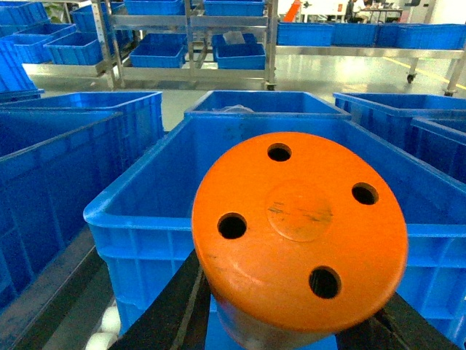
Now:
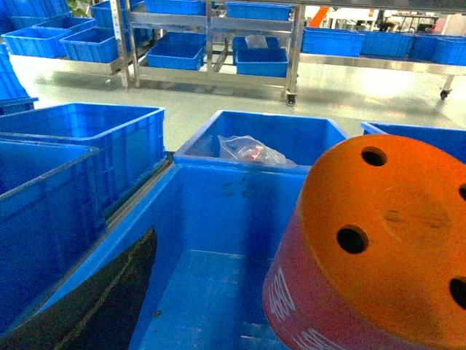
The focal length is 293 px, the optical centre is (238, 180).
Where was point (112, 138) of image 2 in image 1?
[126, 109]
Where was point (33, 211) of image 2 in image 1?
[85, 150]
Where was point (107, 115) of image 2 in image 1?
[110, 102]
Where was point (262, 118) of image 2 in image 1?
[248, 95]
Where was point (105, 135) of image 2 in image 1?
[121, 106]
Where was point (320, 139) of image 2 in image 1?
[299, 110]
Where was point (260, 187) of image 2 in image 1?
[254, 129]
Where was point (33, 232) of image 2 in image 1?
[86, 167]
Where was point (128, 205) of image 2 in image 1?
hidden
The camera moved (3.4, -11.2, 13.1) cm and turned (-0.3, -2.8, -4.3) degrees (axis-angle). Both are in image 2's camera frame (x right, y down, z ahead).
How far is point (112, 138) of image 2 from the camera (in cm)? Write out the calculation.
In image 1: (126, 109)
Lens distortion: small
Without the rotation = (126, 109) rotated by (0.3, 2.8, 4.3) degrees = (148, 101)
Shift in y = 101 − 138 = -37 px
Pixels from centre = 101 − 180 = -79 px
Depth = (focal length × move down − pixels from centre × move ahead) / shift = (293 × (-11.2) − (-79) × 13.1) / (-37) = (-3281.6 − (-1034.9)) / (-37) = -2246.7 / (-37) = 60.7 cm
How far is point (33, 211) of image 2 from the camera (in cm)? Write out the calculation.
In image 1: (85, 150)
Lens distortion: small
Without the rotation = (85, 150) rotated by (0.3, 2.8, 4.3) degrees = (105, 139)
Shift in x = 105 − 33 = 72 px
Pixels from centre = 105 − 238 = -133 px
Depth = (focal length × move right − pixels from centre × move ahead) / shift = (293 × 3.4 − (-133) × 13.1) / 72 = (996.2 − (-1742.3)) / 72 = 2738.5 / 72 = 38.0 cm
